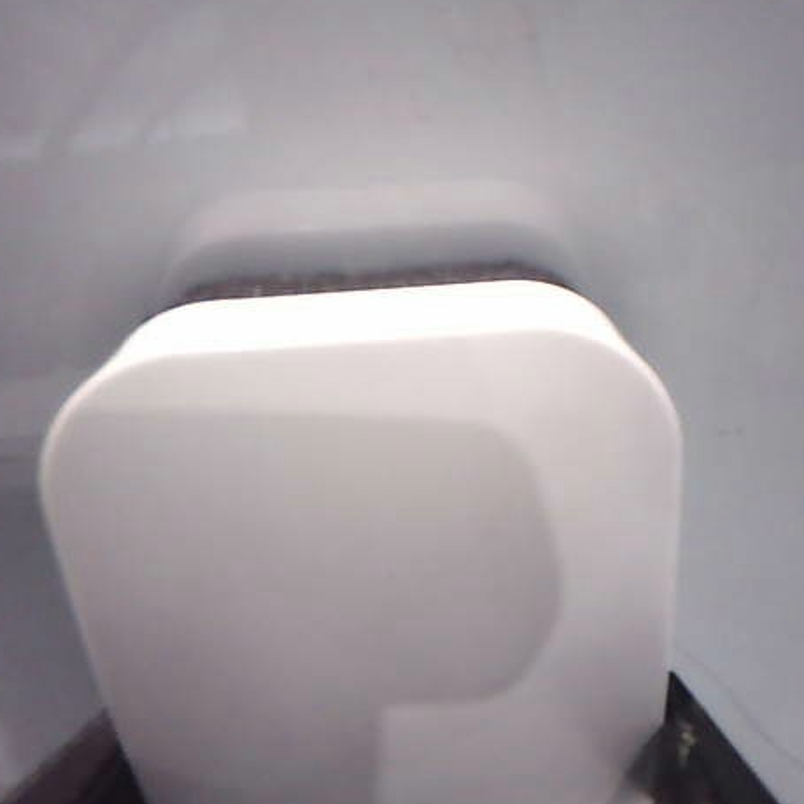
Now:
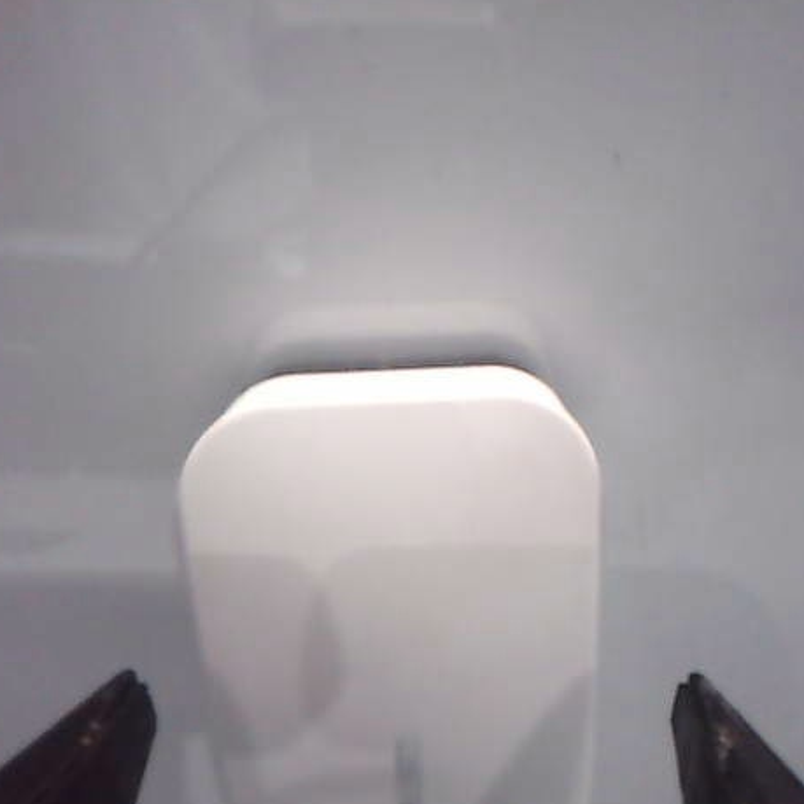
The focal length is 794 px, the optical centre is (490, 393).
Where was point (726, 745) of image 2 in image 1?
on the gripper
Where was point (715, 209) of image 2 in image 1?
out of view
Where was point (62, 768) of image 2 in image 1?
on the gripper
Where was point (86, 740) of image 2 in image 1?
on the gripper
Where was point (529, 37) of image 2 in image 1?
out of view
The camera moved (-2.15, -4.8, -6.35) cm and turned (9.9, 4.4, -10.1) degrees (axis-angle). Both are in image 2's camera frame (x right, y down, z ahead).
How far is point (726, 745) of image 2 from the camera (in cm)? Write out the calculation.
Same point in image 1: it moves with the camera, so can't triangulate
Estimated depth ≈ 8.8 cm
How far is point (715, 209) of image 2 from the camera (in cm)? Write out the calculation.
Same point in image 1: out of view, so can't triangulate
Estimated depth ≈ 14.6 cm
